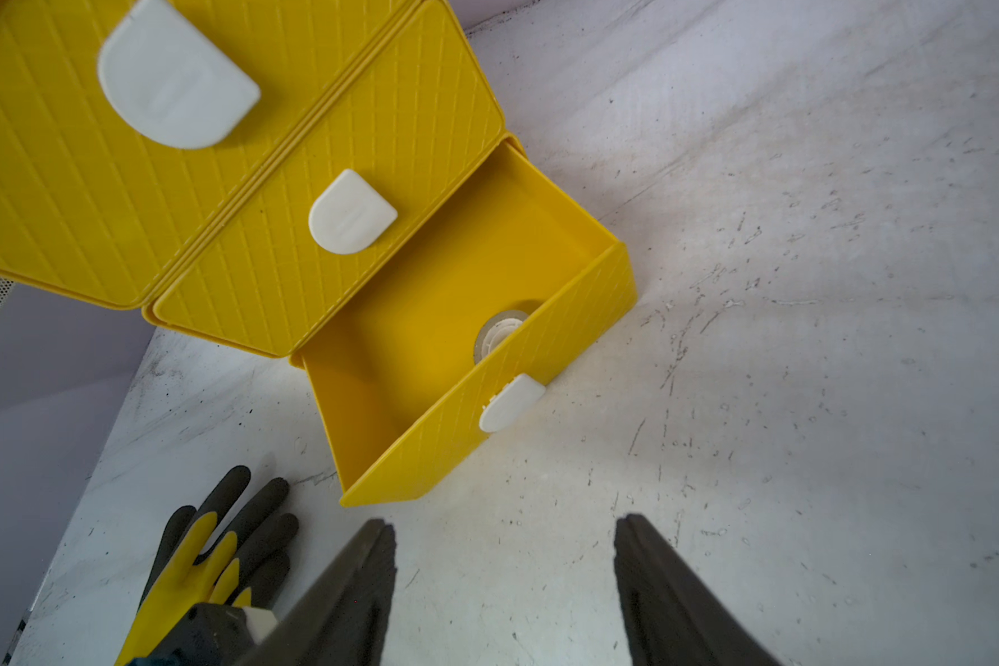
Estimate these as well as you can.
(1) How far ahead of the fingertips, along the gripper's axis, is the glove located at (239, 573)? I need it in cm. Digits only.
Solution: 9.4
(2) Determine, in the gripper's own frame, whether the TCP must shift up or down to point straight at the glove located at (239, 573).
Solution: down
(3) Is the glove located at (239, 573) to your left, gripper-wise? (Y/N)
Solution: Y.
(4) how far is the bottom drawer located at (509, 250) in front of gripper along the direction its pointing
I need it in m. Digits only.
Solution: 0.205
